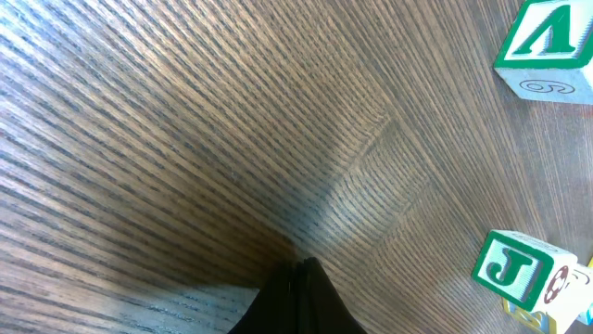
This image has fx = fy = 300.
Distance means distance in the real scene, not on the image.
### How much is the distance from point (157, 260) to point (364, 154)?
6.8 centimeters.

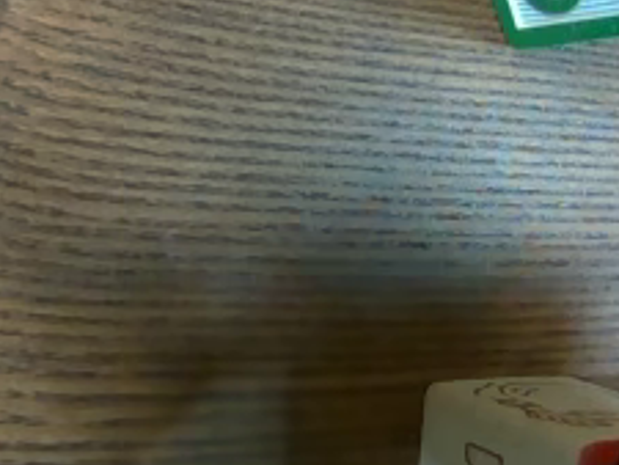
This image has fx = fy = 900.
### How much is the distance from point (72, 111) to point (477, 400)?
7.1 centimeters.

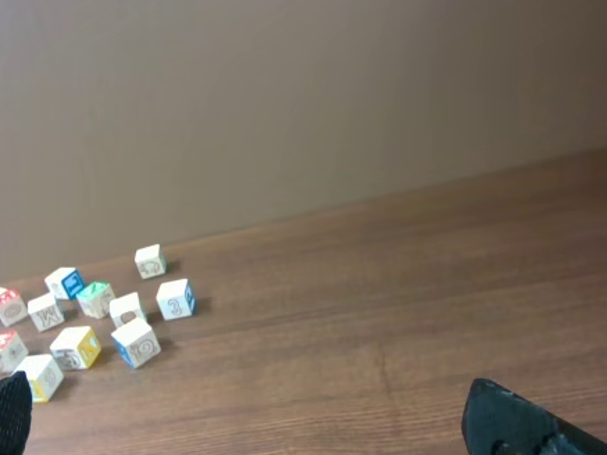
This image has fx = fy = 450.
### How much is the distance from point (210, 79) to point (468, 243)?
35.0 centimeters.

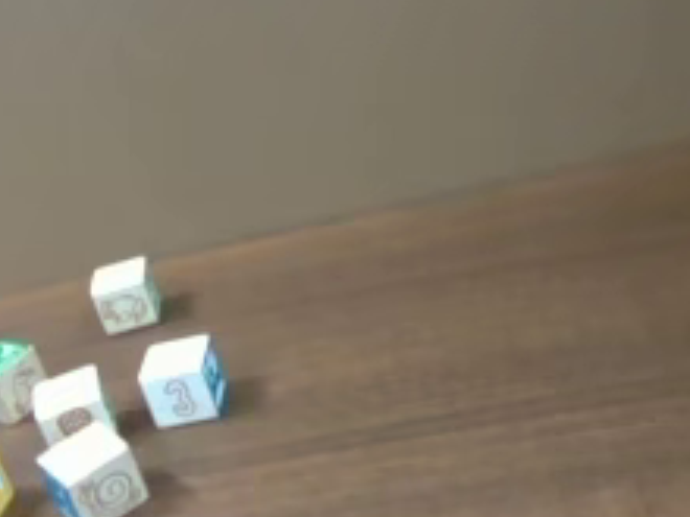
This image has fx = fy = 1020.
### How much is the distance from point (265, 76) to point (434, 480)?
29.4 centimeters.

